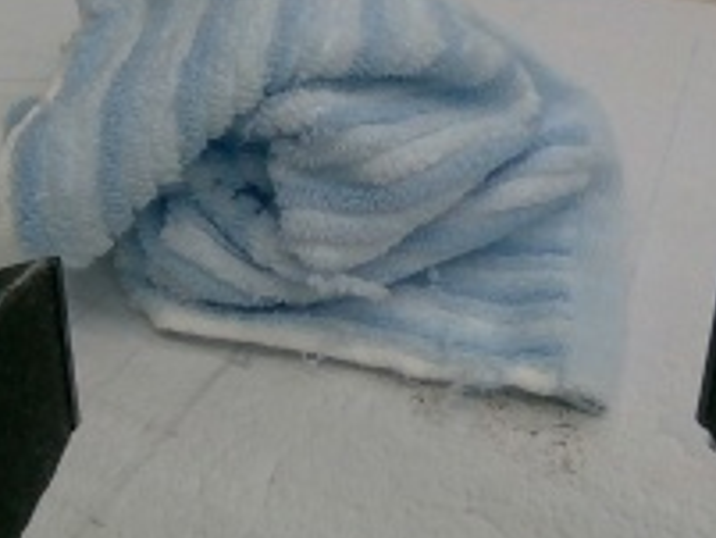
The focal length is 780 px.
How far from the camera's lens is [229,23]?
0.162m

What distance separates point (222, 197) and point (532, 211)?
0.073 m

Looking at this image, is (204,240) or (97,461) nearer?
(97,461)

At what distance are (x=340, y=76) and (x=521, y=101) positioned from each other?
45 millimetres

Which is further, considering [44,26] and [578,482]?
[44,26]

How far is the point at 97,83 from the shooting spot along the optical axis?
164mm

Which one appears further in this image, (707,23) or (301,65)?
(707,23)

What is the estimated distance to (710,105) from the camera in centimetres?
28.8

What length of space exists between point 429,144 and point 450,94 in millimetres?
15

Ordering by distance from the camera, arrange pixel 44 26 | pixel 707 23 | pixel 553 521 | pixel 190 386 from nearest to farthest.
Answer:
1. pixel 553 521
2. pixel 190 386
3. pixel 44 26
4. pixel 707 23

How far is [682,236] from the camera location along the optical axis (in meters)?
0.221

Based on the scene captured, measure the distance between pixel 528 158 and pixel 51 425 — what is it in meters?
0.130

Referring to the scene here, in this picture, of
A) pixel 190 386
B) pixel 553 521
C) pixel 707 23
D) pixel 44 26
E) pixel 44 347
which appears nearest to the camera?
pixel 44 347

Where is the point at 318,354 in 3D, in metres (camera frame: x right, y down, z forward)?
(-0.009, 0.019, 0.177)

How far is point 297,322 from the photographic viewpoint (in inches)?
7.22

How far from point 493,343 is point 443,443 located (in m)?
0.033

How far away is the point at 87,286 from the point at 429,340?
86 millimetres

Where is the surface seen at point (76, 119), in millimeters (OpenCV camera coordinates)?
(-59, -32, 160)

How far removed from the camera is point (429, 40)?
6.47 inches

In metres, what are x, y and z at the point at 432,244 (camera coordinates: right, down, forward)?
(0.017, -0.006, 0.182)

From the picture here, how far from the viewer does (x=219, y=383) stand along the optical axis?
167 millimetres

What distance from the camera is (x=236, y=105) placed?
15.5 centimetres

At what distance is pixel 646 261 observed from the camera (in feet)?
0.692
